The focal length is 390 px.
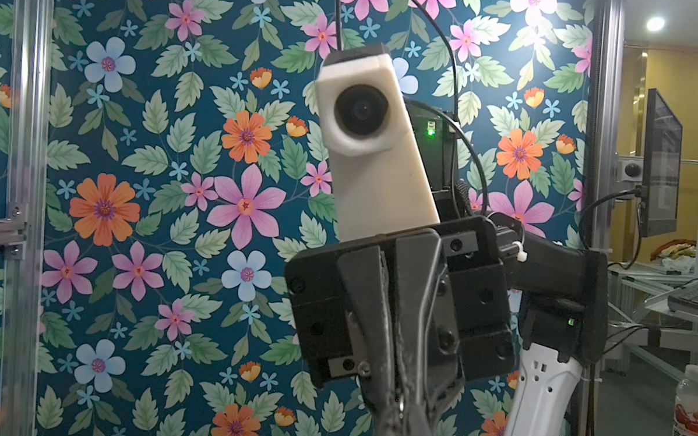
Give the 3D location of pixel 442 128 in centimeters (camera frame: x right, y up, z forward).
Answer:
(6.7, 6.0, 27.0)

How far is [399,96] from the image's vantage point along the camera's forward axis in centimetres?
16.6

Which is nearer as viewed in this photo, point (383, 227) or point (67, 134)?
point (383, 227)

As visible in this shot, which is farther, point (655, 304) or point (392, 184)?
point (655, 304)

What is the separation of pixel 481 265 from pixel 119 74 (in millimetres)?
781

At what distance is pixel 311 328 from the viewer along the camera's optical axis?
0.198m

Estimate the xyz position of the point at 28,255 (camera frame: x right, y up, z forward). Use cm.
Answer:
(-54.6, -5.8, 77.1)

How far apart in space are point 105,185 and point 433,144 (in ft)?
2.317

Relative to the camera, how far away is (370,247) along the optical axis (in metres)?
0.175

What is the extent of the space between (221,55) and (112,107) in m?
0.211

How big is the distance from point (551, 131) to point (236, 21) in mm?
609

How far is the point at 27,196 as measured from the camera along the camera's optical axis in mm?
761

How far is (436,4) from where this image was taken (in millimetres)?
695

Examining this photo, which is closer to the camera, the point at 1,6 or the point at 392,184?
the point at 392,184

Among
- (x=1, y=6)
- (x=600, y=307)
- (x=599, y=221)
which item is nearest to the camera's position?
(x=600, y=307)

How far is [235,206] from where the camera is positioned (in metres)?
0.753

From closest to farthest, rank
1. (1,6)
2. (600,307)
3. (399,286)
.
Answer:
1. (399,286)
2. (600,307)
3. (1,6)

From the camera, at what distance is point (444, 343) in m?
0.155

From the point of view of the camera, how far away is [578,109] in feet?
2.241

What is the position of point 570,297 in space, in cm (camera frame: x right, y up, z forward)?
(26.3, -8.8, 43.3)

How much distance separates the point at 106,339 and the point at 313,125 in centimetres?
52.0

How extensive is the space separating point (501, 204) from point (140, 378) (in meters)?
0.728

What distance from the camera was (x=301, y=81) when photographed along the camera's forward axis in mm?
727
